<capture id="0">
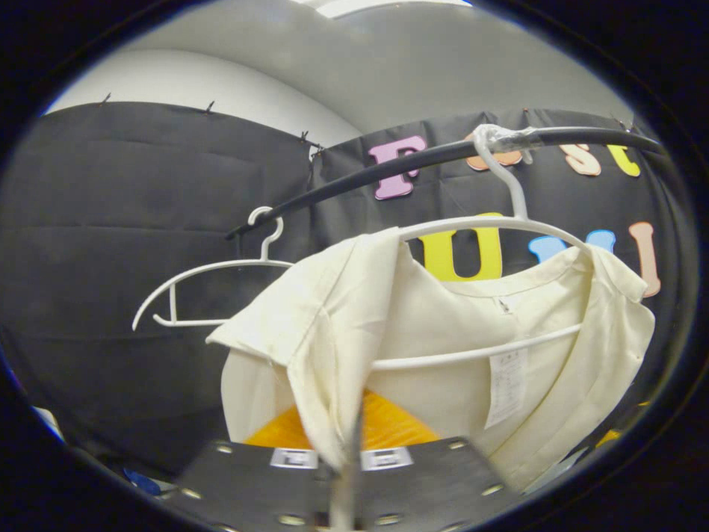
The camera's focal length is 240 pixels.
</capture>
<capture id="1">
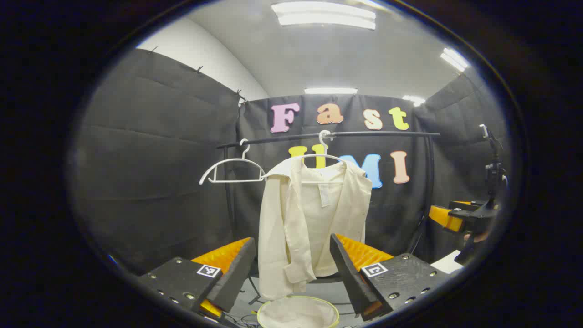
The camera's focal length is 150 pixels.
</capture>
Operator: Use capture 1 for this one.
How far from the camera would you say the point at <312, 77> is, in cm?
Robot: Estimated at 236.6 centimetres.
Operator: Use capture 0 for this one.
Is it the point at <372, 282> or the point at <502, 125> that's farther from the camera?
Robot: The point at <502, 125>, it's more distant.
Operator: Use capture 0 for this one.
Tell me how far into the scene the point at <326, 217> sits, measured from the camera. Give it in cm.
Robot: Maybe 108.7 centimetres.
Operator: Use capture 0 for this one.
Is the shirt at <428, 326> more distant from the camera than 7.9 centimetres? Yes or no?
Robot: Yes.
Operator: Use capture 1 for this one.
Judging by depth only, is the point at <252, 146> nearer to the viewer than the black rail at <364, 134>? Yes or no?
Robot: No.
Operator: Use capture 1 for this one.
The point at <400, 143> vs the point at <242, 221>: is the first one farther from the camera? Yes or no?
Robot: No.
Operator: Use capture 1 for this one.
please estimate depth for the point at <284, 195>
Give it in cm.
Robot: 40.3 centimetres.
